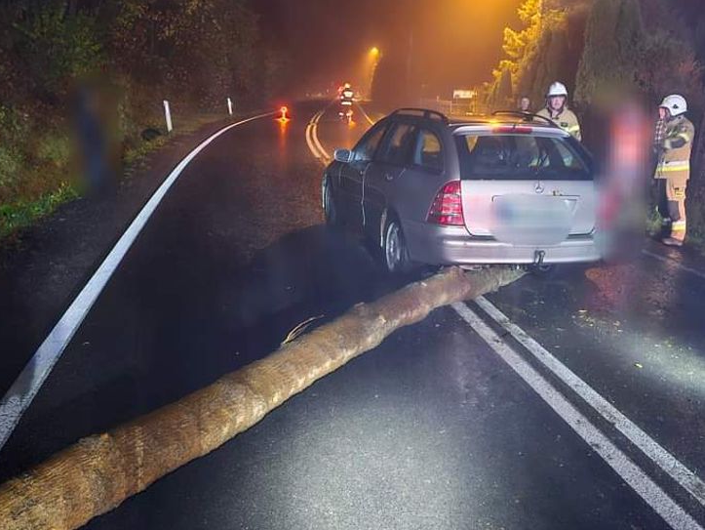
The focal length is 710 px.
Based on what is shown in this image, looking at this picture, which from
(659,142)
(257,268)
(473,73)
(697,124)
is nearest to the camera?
(257,268)

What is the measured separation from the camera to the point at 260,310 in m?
5.93

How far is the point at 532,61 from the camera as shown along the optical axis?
25.4 m

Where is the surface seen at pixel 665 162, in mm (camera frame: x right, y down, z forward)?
(3685, -1201, 8224)

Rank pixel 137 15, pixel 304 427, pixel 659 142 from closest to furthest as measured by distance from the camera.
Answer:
1. pixel 304 427
2. pixel 659 142
3. pixel 137 15

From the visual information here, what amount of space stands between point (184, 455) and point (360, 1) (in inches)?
3114

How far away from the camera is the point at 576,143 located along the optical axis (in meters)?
6.35

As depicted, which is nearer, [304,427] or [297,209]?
[304,427]

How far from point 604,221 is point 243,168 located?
1022 centimetres

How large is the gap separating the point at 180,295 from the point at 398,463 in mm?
3296

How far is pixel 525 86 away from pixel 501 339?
22.6 metres

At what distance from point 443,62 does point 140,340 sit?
2079 inches

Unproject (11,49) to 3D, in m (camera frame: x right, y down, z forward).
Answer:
(-7.07, -4.46, 15.46)

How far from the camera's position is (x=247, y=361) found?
484cm

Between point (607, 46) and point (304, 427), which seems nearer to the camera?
point (304, 427)

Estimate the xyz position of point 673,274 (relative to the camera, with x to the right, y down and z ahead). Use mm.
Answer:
(3383, 103, 7296)

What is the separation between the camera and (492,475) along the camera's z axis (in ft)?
11.5

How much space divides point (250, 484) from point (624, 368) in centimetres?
279

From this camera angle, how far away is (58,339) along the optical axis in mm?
5267

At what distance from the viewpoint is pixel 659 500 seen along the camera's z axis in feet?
10.7

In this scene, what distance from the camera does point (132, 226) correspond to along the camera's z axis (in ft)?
30.3

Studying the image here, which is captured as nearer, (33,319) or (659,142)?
(33,319)

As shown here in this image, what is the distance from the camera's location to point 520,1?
37.6 meters
